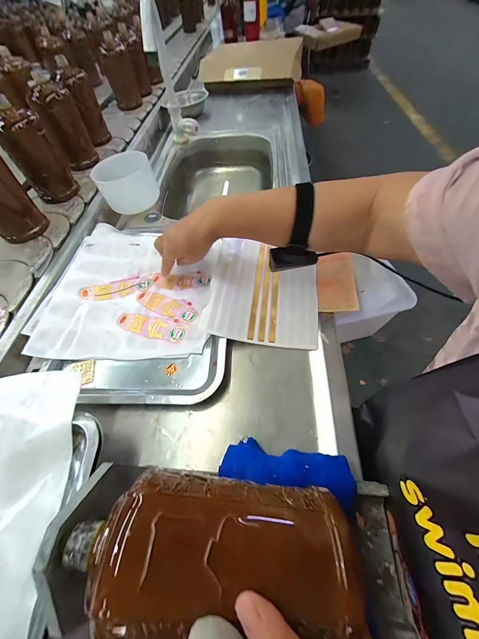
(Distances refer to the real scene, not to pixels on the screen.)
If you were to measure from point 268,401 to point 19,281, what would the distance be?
18.87 inches

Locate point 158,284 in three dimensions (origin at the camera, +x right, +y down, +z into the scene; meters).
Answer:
(-0.143, -0.062, 0.441)

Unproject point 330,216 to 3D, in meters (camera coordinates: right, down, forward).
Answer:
(0.108, -0.122, 0.295)

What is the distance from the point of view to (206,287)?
1.381ft

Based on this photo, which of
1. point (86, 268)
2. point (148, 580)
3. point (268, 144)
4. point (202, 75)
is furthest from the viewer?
point (202, 75)

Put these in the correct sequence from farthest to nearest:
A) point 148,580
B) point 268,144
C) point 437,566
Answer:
point 268,144 > point 437,566 > point 148,580

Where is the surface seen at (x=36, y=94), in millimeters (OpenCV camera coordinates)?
(-458, -508, 563)

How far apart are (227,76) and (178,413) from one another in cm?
127.0

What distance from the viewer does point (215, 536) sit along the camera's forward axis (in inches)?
5.83

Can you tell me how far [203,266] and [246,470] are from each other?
343 millimetres

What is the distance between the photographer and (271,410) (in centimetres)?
31.6

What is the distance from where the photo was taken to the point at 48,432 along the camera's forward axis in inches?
10.58

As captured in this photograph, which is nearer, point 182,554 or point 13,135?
point 182,554

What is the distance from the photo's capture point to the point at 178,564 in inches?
5.45

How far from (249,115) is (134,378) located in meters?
1.100

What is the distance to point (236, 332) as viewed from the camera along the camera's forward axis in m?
0.359

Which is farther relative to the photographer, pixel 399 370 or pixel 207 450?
pixel 399 370

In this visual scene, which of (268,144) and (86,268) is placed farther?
(268,144)

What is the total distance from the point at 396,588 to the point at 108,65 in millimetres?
1359

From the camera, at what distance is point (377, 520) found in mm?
233

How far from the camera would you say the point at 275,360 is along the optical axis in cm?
34.9

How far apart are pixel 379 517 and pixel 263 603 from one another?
162mm

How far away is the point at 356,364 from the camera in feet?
3.427
